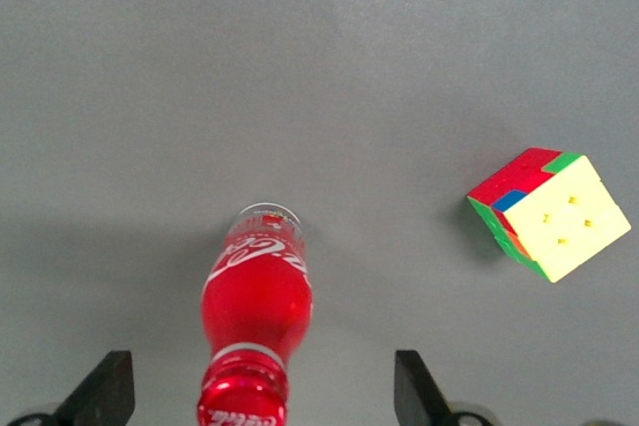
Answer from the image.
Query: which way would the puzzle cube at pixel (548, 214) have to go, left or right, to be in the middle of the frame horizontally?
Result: left
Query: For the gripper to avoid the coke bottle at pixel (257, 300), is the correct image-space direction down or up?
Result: down
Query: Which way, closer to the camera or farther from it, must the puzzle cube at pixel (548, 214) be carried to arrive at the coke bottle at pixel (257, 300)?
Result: closer
